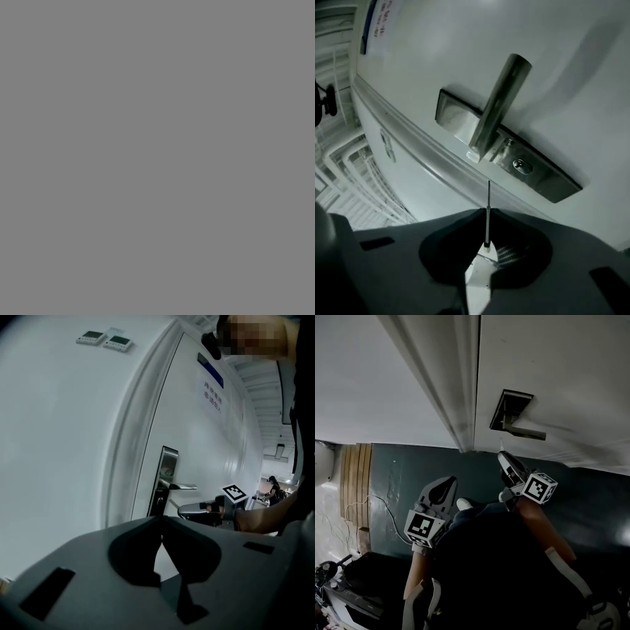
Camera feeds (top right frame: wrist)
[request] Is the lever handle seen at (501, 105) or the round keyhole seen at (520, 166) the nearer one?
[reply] lever handle
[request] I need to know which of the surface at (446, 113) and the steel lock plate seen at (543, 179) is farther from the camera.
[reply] surface at (446, 113)
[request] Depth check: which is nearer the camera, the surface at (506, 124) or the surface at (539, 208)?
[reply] surface at (506, 124)
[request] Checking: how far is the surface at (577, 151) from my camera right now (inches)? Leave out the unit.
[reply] 4.6
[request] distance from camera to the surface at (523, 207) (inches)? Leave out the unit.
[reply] 9.7
